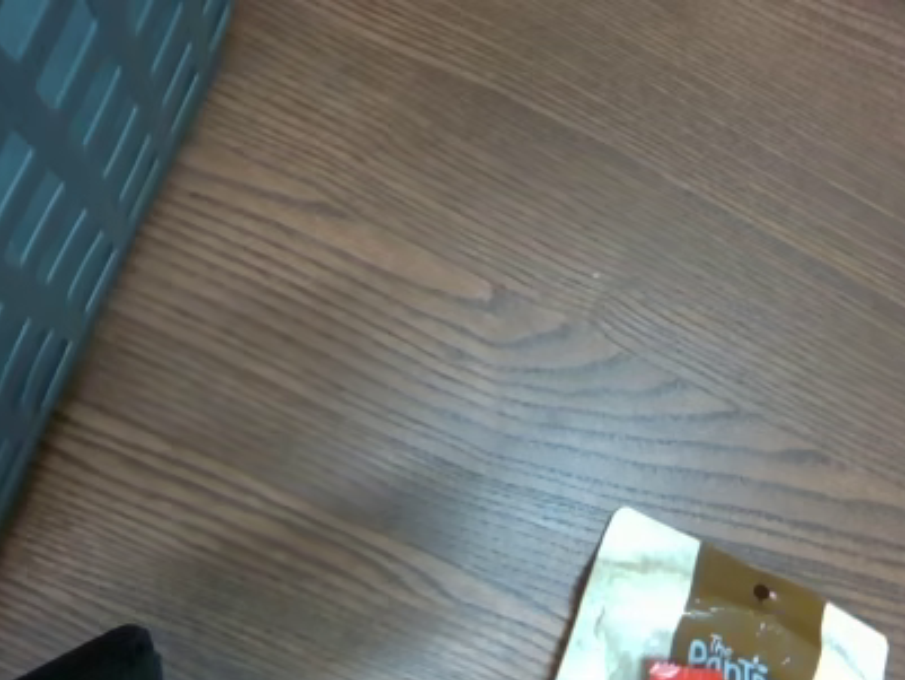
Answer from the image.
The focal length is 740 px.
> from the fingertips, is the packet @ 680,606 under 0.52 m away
Yes.
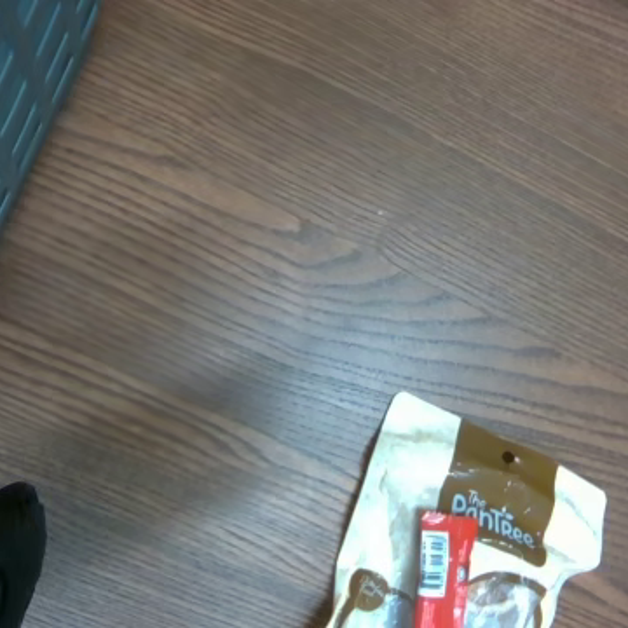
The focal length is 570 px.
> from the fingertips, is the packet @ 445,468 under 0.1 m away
No.
